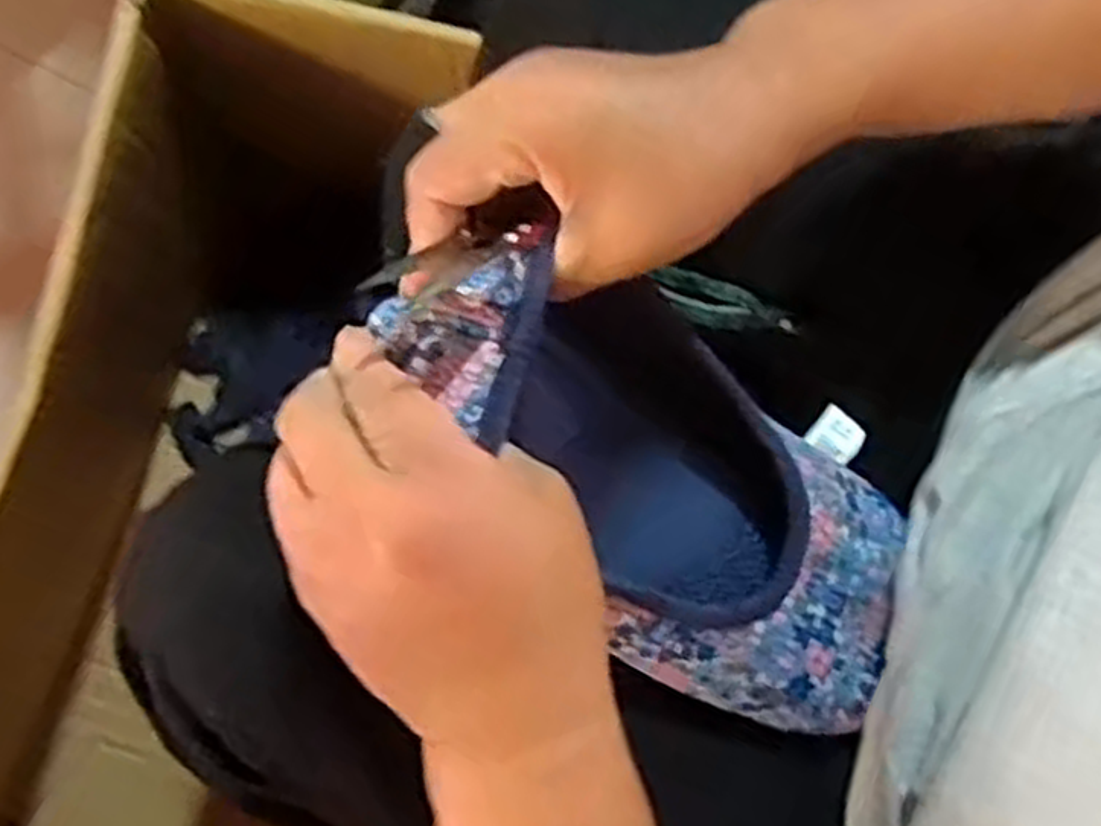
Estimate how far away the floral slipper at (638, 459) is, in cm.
40.0
